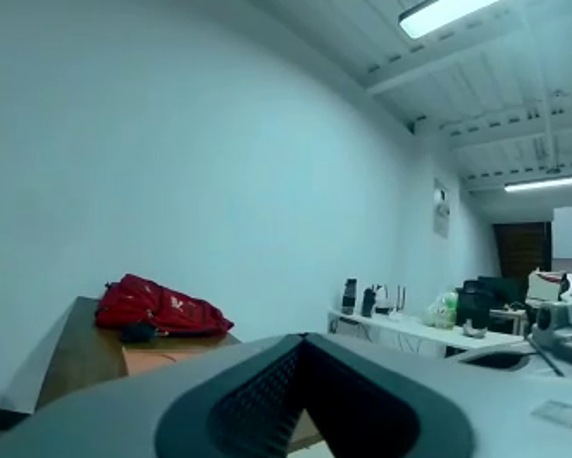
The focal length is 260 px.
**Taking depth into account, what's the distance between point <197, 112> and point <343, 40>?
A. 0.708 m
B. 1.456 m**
B.

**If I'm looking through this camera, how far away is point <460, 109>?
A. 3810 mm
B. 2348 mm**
B.

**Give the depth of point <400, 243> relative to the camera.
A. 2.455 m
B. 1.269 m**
A.

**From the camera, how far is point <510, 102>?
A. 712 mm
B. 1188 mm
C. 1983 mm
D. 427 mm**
C.

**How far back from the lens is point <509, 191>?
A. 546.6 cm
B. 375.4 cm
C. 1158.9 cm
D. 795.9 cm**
B.

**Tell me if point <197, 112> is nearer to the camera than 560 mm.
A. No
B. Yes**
A.

